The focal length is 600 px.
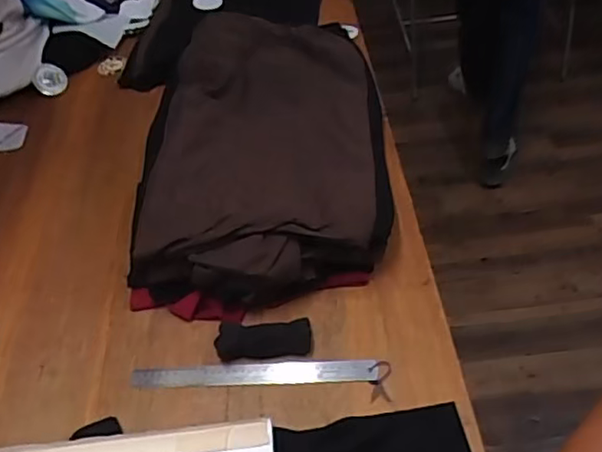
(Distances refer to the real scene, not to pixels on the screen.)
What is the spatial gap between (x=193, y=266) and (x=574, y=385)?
120.3 centimetres

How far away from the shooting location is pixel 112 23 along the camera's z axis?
1320mm

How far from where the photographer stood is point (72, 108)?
1183 millimetres

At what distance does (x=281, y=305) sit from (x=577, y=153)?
1.647 metres

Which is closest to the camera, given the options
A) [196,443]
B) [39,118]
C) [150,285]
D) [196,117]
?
[196,443]

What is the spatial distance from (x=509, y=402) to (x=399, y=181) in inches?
33.48

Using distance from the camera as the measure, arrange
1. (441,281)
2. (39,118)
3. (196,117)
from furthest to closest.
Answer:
1. (441,281)
2. (39,118)
3. (196,117)

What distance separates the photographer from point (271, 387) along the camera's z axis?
77.8cm

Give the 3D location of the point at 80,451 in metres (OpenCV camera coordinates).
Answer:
(-0.209, 0.214, 0.575)

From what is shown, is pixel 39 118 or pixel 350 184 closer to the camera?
pixel 350 184

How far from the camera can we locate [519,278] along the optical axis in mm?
1771

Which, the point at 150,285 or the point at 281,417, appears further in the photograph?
the point at 150,285

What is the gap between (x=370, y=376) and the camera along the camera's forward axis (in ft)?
2.537

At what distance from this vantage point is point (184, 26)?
1314 millimetres

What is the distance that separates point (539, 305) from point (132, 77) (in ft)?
4.161

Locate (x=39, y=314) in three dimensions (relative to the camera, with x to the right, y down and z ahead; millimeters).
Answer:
(-382, 129, 888)

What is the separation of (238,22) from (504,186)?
1.273 meters

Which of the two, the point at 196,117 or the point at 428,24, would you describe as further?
the point at 428,24

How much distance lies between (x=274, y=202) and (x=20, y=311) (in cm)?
41.6

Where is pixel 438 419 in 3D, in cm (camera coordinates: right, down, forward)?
(16.7, 23.5, 72.1)

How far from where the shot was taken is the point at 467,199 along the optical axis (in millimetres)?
1963

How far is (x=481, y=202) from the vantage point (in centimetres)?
195.7

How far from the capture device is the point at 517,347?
1.643 metres
